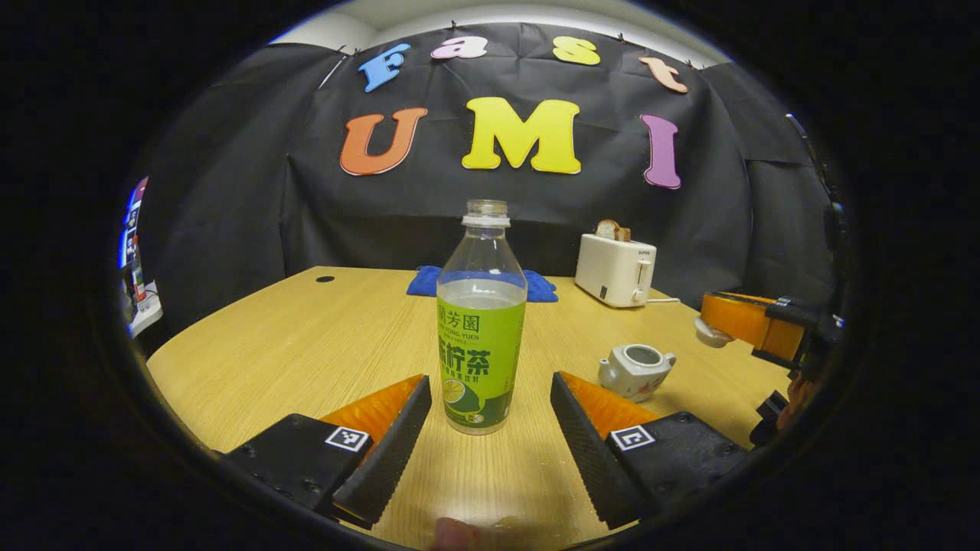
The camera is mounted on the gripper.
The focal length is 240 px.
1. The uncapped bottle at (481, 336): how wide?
around 5.1 centimetres
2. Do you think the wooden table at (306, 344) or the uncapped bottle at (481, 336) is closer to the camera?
the uncapped bottle
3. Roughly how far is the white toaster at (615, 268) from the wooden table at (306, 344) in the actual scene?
around 55.2 centimetres
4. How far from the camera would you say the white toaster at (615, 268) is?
around 44.2 centimetres
